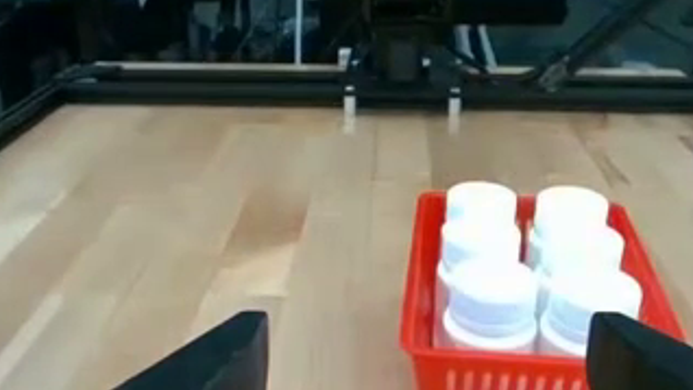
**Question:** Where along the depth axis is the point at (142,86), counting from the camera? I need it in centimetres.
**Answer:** 79.5

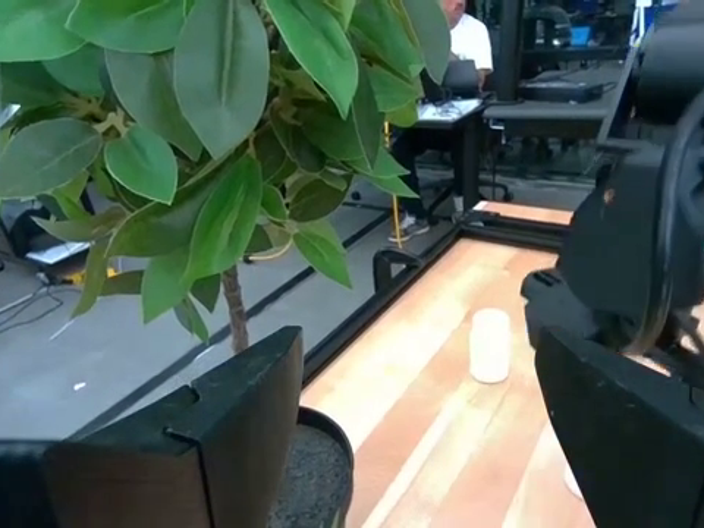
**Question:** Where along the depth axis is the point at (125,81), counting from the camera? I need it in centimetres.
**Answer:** 12.0

